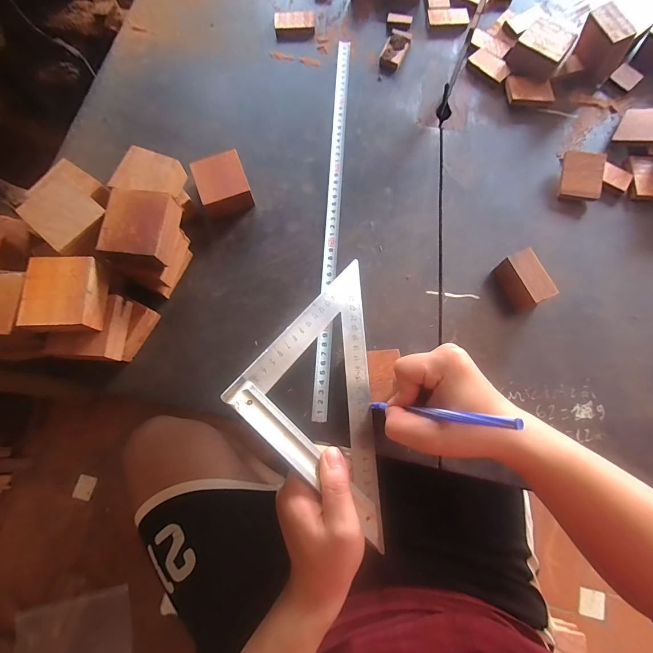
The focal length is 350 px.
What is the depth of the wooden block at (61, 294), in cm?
30.4
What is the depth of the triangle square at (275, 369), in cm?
32.1
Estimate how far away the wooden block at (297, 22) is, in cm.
47.1
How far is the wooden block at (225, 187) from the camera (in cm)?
39.7
